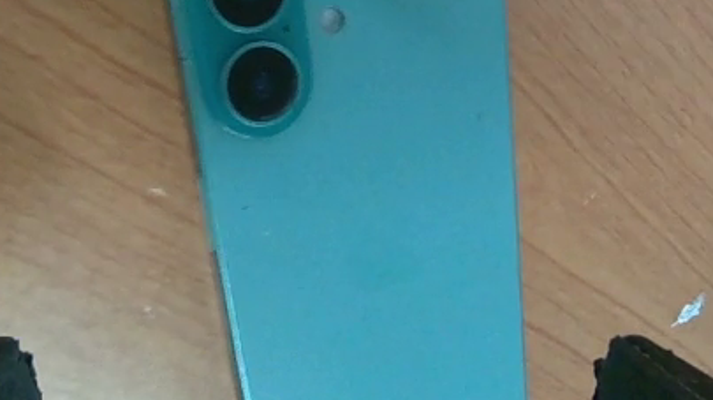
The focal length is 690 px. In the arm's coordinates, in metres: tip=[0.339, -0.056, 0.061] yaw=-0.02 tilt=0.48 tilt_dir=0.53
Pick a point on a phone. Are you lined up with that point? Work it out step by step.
Phone: pixel (340, 27)
Where the gripper would land: (220, 264)
Gap right in the image ≈ 0.025 m
Gap up in the image ≈ 0.046 m
Image right, in the arm's axes = (cos(yaw), sin(yaw)) = (cos(-0.02), sin(-0.02)) = (1.000, -0.020)
Image up, in the arm's axes = (-sin(yaw), cos(yaw)) = (0.020, 1.000)
Move = gap right * image right + gap up * image up = 0.025 * (1.000, -0.020) + 0.046 * (0.020, 1.000) = (0.026, 0.045) m
Goal = tip + move = (0.339, -0.056) + (0.026, 0.045) = (0.365, -0.011) m
Distance to move = sqrt(0.026^2 + 0.045^2) = 0.052 m
Lined up (within 0.02 m)? 0.052 >= 0.02, so no
